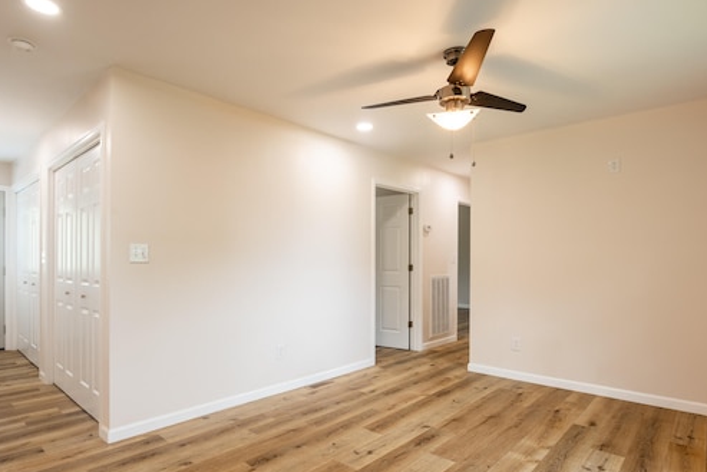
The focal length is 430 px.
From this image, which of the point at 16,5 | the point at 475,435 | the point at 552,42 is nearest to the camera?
the point at 16,5

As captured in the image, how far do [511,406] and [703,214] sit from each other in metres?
2.19

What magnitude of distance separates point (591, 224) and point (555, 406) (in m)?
1.67

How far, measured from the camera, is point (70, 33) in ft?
7.78

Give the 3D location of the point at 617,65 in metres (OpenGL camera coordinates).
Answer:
(1.71, 1.11, -2.94)

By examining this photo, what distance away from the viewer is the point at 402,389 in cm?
407

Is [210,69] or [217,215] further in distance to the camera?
[217,215]

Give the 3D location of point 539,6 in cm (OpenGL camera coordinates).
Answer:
(93, 115, -223)

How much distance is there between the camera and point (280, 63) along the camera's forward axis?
283 cm

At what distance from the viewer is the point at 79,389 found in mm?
3377

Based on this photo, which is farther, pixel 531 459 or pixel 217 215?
pixel 217 215

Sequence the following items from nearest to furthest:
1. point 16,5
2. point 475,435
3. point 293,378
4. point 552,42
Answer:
point 16,5 → point 552,42 → point 475,435 → point 293,378

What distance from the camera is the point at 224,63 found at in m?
2.81

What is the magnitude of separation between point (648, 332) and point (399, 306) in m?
2.72

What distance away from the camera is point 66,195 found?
366 centimetres

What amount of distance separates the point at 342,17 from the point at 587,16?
128cm

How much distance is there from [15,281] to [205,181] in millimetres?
4099

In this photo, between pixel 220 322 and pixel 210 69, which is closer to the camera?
pixel 210 69

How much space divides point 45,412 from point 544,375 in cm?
445

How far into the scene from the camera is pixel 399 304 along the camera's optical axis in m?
5.77

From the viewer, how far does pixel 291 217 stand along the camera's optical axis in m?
4.04

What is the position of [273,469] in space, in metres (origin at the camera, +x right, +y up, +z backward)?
(-0.47, -1.37, -2.49)

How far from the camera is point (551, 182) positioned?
438cm
